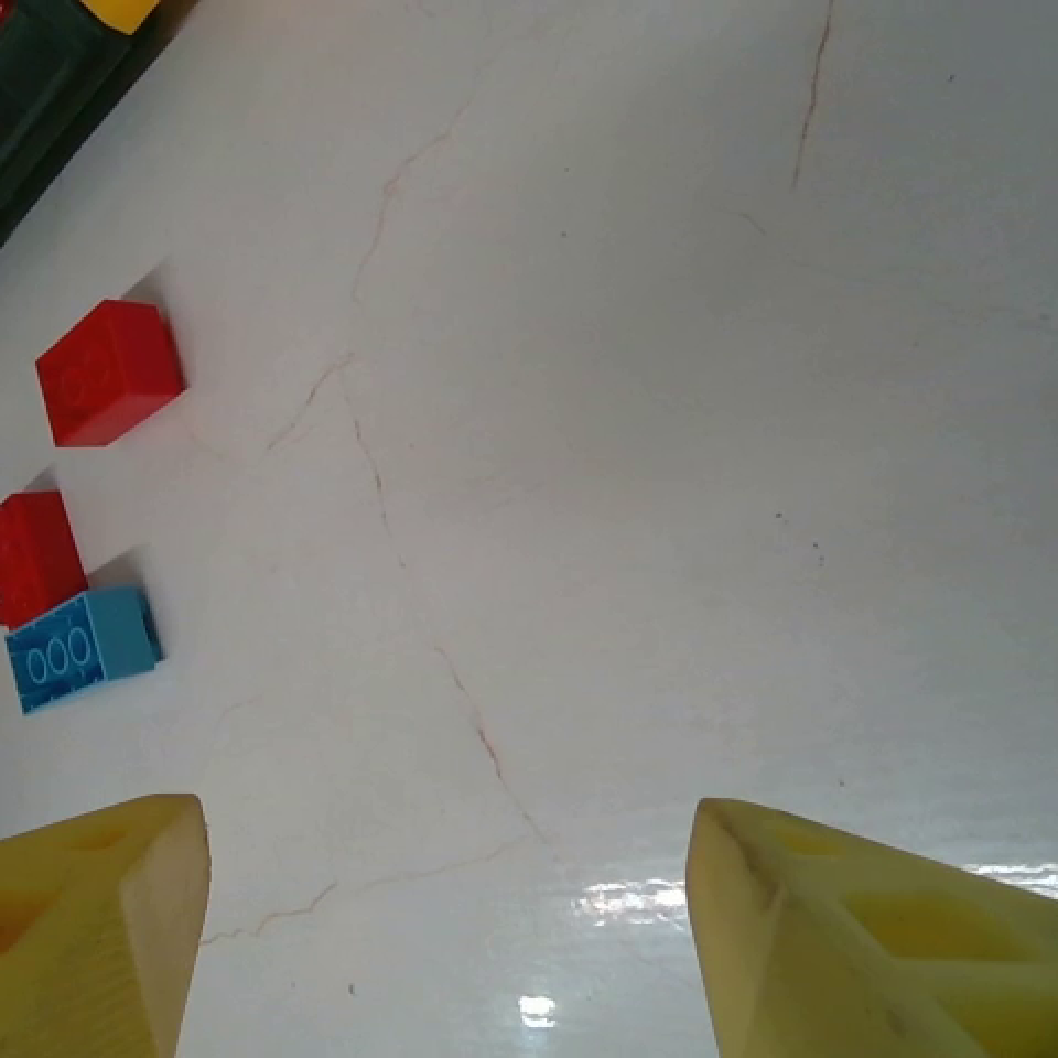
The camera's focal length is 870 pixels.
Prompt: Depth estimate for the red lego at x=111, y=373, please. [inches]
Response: 10.6in.

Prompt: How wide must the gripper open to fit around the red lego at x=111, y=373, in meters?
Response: 0.036m.

